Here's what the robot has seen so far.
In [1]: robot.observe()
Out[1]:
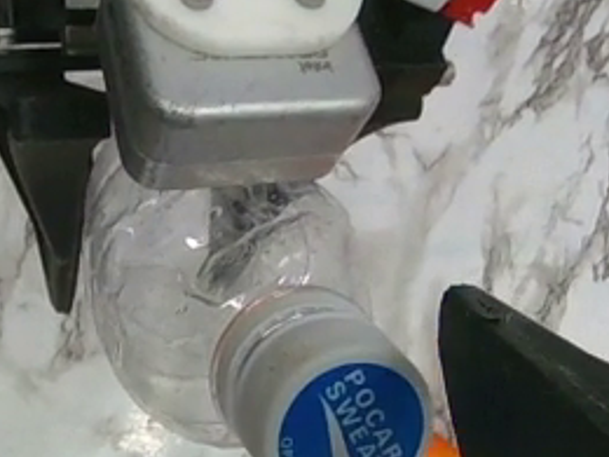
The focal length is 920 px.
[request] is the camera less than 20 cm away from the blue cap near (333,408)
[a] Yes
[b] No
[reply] a
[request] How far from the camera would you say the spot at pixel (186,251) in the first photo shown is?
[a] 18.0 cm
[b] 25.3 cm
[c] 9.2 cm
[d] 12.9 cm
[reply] a
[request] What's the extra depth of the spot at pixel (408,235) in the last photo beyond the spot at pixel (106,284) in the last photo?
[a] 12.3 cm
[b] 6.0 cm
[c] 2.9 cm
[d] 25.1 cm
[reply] d
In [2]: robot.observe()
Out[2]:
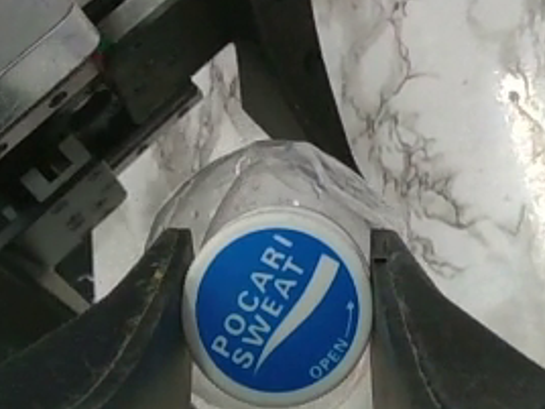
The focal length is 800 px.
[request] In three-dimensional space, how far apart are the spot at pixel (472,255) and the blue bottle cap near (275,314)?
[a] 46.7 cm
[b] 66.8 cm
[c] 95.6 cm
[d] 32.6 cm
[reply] d
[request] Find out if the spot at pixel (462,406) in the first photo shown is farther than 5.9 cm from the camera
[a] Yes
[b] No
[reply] a
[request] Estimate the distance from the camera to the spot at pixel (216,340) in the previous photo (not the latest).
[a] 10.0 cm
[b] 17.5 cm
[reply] b
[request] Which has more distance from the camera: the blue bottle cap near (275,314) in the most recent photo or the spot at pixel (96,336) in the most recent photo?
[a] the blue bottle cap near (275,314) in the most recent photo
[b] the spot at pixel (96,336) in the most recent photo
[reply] a
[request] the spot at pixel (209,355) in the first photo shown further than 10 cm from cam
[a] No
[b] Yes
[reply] b
